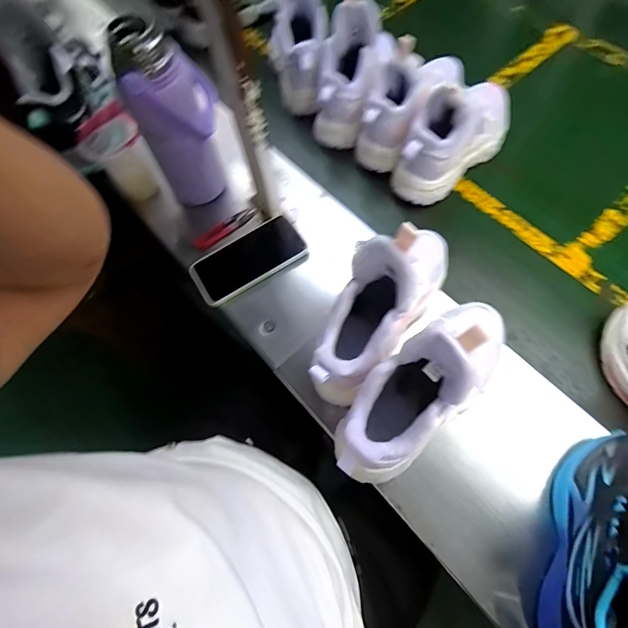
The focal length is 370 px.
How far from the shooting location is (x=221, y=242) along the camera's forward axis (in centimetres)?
57.1

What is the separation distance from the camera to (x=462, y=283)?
52.6 centimetres

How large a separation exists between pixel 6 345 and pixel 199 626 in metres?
0.17

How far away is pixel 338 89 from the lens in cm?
55.7

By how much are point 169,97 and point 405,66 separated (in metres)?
0.33

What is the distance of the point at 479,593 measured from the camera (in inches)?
14.87

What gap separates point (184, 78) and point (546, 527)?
2.107 feet

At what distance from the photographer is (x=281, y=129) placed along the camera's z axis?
73.1cm

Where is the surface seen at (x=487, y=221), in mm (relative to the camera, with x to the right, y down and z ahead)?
(265, -141, 573)

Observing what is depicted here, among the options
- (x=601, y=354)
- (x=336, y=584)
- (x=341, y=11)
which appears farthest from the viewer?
(x=341, y=11)

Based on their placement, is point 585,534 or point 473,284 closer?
point 585,534

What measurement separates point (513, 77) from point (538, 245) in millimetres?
375

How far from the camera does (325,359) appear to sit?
369 millimetres

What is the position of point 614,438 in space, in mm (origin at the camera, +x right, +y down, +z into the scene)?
(314, 130, 392)

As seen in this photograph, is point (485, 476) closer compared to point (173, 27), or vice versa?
point (485, 476)

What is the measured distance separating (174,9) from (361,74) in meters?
0.47

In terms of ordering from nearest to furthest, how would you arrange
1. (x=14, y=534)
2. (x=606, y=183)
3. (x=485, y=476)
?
(x=14, y=534) → (x=485, y=476) → (x=606, y=183)

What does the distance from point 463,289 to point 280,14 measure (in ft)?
1.78

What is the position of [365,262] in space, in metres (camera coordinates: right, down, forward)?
(0.051, -0.050, 0.370)

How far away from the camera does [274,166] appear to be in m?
0.58

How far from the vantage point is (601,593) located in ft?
0.98

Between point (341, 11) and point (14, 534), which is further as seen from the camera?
point (341, 11)

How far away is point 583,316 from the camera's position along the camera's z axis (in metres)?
0.50
